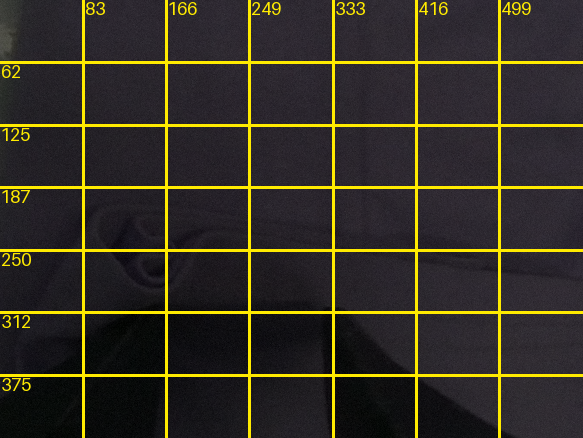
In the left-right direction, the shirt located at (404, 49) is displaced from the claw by 1.6 inches to the right.
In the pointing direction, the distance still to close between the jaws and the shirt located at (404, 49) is 2.3 inches.
